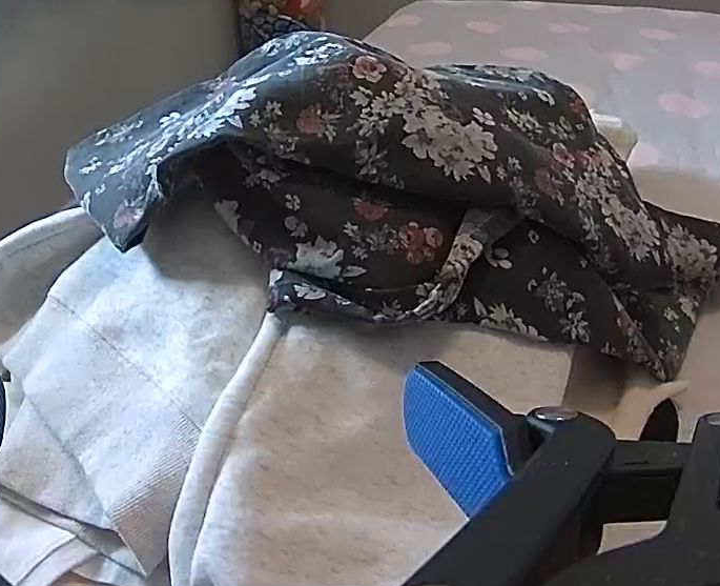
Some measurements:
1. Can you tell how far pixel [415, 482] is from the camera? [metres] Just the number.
0.349
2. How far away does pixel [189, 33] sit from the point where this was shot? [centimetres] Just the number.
198.9
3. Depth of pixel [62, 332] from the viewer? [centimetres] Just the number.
42.8
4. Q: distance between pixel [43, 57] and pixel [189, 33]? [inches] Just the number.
23.1
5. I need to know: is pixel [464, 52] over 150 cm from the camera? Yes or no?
No
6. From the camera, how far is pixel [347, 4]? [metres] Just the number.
2.249
